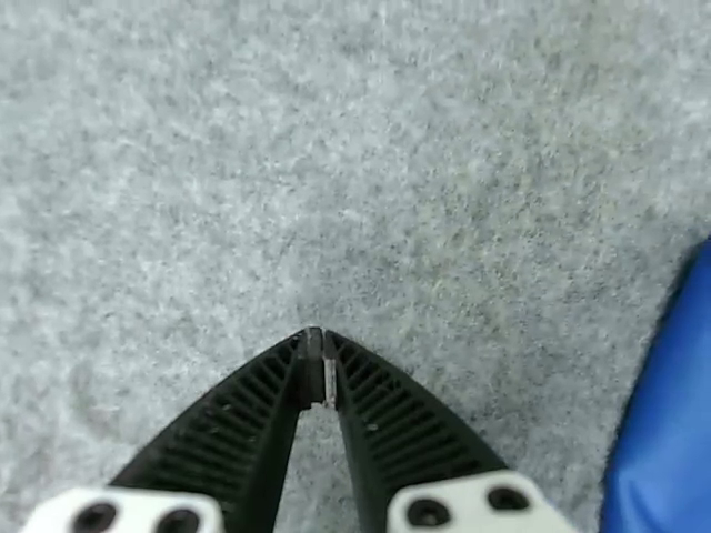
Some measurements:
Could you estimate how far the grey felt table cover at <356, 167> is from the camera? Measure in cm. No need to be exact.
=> 12
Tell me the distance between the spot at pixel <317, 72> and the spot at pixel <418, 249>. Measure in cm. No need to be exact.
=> 5
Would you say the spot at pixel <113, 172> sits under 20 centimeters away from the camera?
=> yes
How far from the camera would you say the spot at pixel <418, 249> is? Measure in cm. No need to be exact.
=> 13
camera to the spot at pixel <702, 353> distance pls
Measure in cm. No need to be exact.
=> 13
